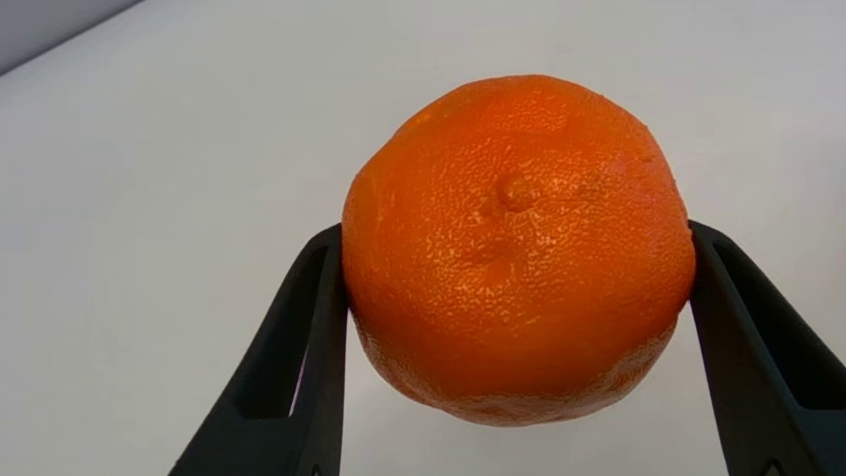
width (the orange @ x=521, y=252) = 63 mm
